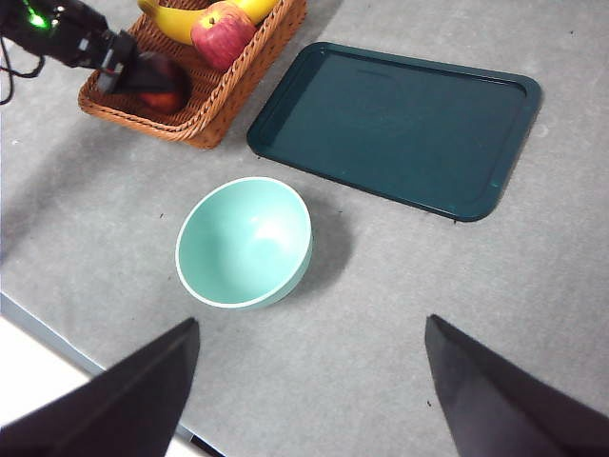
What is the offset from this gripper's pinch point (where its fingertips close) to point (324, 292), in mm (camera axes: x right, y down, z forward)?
(9, 28, 253)

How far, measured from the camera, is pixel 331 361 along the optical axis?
34.7 cm

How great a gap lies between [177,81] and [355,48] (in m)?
0.207

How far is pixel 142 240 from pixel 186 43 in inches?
9.61

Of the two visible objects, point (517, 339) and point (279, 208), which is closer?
point (517, 339)

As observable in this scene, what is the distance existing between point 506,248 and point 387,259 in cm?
9.6

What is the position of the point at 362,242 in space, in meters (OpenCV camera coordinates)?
(0.045, 0.014, 0.388)

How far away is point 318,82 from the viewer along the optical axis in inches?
19.26

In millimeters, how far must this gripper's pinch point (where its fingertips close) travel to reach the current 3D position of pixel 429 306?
244

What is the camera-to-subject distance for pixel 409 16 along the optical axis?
1.641 feet

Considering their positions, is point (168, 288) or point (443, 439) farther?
point (168, 288)

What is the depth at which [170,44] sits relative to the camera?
1.833 feet

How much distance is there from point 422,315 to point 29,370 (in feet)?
1.247

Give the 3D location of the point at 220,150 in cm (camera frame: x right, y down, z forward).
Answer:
(-10.4, -8.6, 48.6)

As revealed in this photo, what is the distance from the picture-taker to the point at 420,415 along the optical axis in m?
0.312

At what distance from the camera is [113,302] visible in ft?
1.413

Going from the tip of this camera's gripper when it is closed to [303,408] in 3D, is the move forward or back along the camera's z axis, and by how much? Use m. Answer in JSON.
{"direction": "forward", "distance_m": 0.213}

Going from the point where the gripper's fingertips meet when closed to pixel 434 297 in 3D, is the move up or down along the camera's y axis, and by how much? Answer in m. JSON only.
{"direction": "down", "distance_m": 0.027}

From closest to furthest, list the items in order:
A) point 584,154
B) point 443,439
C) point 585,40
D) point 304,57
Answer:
point 443,439 < point 584,154 < point 585,40 < point 304,57

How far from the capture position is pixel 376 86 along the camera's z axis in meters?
0.463

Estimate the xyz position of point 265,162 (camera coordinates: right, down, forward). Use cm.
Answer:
(-5.0, -7.0, 46.2)

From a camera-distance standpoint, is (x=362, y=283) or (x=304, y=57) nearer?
(x=362, y=283)

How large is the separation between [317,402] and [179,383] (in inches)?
9.91

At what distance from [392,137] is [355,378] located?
0.758ft

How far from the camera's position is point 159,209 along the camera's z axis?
18.53 inches

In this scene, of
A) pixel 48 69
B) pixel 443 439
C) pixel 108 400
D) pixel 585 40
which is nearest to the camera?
pixel 108 400

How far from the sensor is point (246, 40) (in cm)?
47.7
